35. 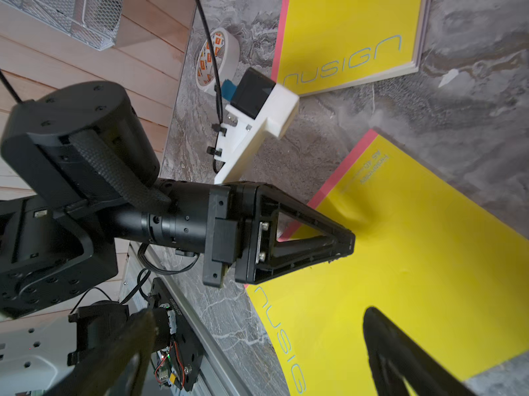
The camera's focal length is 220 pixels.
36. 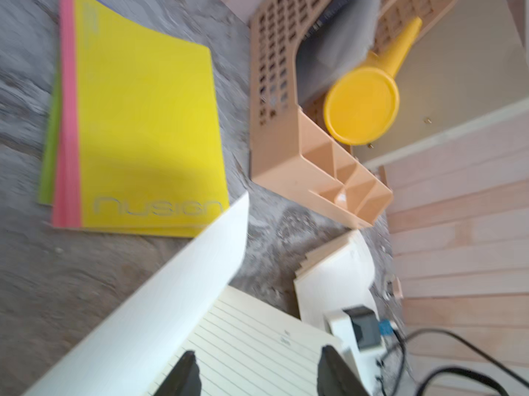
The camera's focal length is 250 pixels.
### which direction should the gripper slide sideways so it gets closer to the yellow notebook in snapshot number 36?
Left

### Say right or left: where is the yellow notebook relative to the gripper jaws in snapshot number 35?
Right

